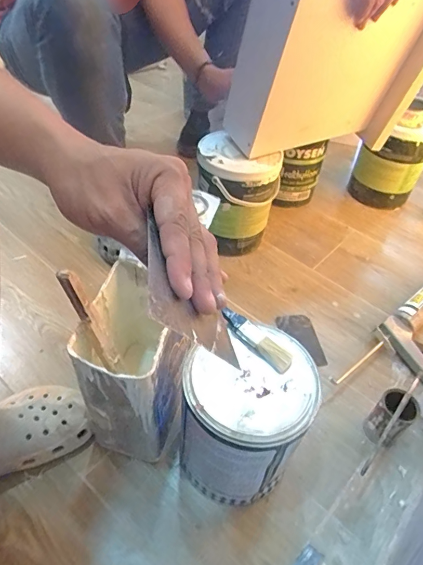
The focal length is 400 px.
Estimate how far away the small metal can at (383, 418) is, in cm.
61.9
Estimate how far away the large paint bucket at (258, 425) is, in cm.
54.3
